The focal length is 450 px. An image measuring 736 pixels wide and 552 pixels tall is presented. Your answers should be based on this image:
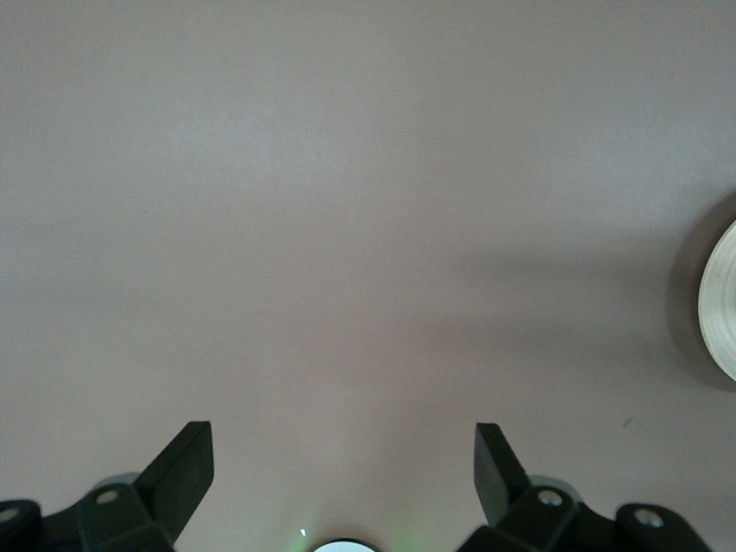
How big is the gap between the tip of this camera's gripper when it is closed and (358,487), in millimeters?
583

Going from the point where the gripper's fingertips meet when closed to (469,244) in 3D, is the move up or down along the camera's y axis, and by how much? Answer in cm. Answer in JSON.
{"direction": "up", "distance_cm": 11.2}

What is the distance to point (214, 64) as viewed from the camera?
1.913ft

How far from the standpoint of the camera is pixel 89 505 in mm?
102

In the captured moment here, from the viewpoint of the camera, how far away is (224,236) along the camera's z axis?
0.62 meters

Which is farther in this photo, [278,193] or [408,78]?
[278,193]

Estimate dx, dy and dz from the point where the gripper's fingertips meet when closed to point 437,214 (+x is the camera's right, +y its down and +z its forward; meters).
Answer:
(0.099, -0.152, 0.436)

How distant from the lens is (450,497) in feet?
2.24

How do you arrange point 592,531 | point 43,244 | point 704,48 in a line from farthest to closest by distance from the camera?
1. point 43,244
2. point 704,48
3. point 592,531

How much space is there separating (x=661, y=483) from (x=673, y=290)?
11.56 inches

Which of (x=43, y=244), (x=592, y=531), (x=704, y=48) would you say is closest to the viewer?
(x=592, y=531)

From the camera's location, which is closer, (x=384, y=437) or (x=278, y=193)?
(x=278, y=193)

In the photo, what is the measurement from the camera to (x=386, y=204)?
60.2 centimetres

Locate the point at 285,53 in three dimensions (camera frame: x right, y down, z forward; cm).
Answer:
(-11.1, -29.5, 57.4)

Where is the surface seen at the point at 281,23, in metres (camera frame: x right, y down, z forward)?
(-0.116, -0.331, 0.568)

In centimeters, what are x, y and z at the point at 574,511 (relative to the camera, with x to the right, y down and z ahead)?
(4.6, 5.2, 10.0)

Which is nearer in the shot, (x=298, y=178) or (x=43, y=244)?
(x=298, y=178)

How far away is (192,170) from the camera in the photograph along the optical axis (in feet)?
2.00

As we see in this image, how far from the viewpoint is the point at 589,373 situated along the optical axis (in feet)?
2.07

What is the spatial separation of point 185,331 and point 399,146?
40.7 centimetres

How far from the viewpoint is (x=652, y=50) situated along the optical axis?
546 mm

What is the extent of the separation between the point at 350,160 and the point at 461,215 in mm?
166

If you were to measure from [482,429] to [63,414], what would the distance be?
77.7cm

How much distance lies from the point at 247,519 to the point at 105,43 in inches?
28.62

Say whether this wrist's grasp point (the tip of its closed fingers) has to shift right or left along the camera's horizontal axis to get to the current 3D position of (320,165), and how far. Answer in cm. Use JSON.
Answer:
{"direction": "left", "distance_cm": 5.9}

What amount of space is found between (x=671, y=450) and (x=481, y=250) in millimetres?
410

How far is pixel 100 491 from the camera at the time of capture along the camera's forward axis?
0.346 ft
